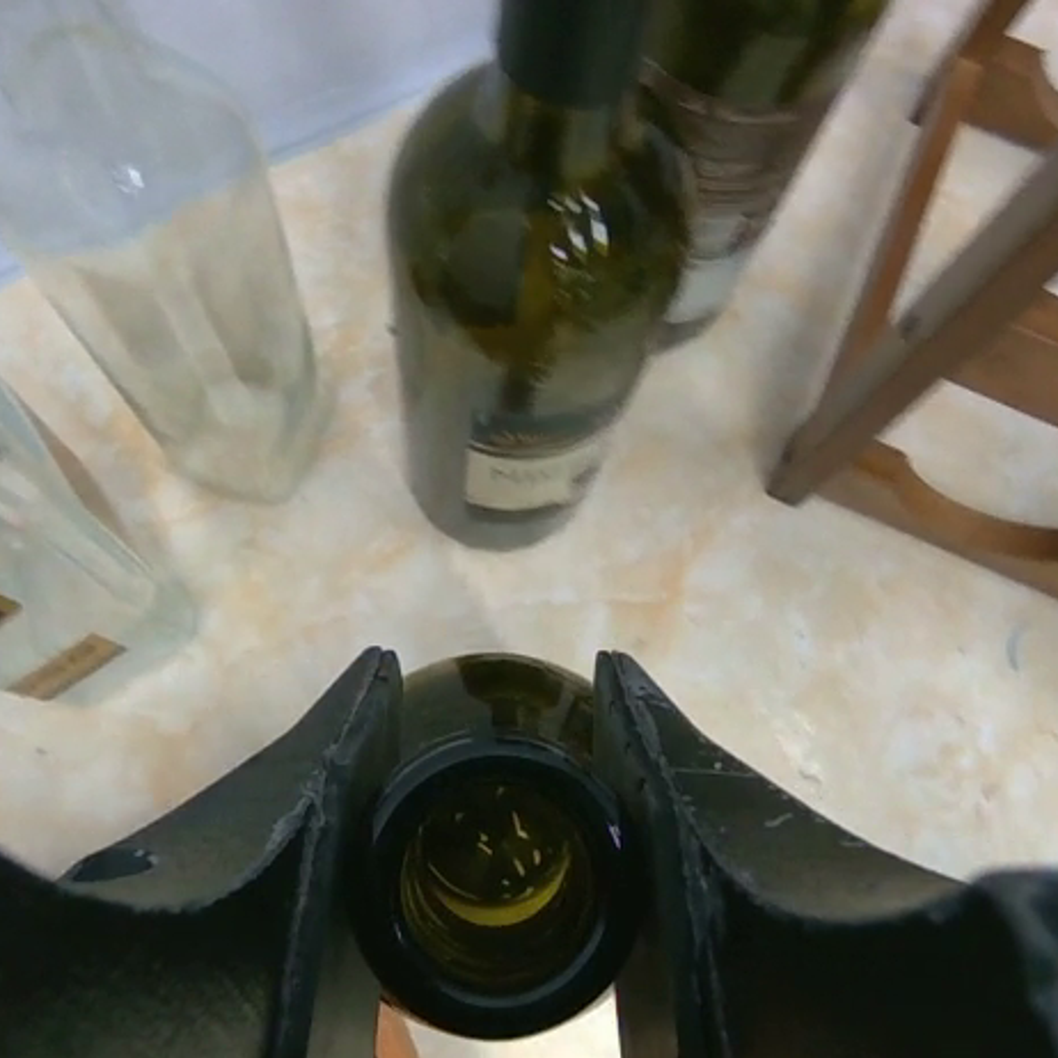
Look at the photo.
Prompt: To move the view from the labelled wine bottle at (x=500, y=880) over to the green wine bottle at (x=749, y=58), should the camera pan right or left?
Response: right

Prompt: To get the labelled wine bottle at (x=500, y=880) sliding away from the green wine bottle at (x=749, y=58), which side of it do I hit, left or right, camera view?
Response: right

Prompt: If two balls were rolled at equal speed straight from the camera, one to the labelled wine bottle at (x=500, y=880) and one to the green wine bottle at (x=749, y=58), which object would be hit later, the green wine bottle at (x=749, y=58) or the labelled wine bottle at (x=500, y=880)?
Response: the green wine bottle

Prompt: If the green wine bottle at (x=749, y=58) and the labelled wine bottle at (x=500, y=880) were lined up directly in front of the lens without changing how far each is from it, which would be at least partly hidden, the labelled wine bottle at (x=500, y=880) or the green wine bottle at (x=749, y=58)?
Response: the green wine bottle

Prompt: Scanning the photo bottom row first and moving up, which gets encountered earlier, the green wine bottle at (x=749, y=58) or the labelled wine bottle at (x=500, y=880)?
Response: the labelled wine bottle

